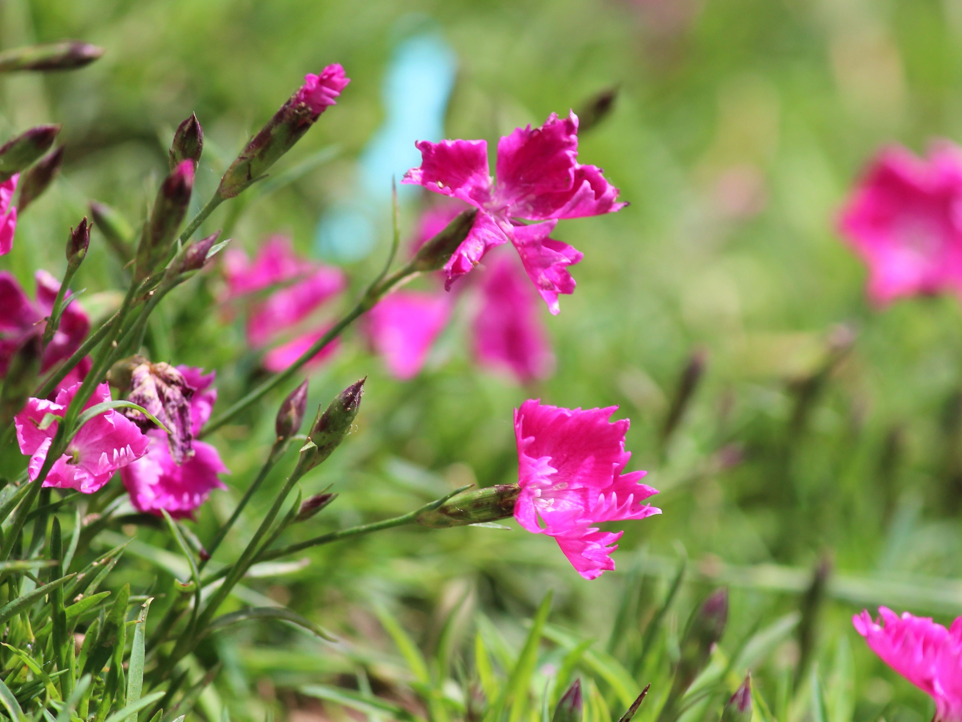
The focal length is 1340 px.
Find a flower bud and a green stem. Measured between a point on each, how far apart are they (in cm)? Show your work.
Flower bud: pixel (284, 129), depth ≈ 18.1 cm
Green stem: pixel (313, 349), depth ≈ 19.7 cm
Offset in the image plane ≈ 3.0 cm
Depth offset = 19.7 − 18.1 = 1.6 cm
Distance = √(offset in the image plane² + depth offset²) = √(3.0² + 1.6²) = 3.4 cm
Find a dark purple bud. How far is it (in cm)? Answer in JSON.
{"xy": [165, 218], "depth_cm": 17.0}
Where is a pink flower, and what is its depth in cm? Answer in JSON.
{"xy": [518, 197], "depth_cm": 19.0}
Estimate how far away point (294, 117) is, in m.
0.181
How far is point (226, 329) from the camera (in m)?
0.262
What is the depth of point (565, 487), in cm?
18.7
